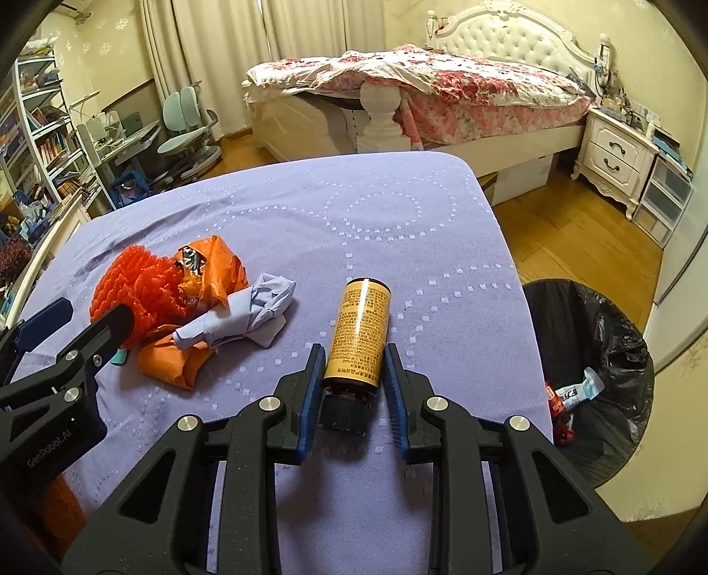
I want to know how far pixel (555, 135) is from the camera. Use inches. 38.8 in
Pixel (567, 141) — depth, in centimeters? 110.0 cm
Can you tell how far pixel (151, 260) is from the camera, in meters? 0.139 m
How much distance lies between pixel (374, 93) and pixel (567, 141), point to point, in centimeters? 145.3 cm
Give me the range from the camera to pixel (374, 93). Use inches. 19.4 in
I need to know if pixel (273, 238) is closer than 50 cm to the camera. yes
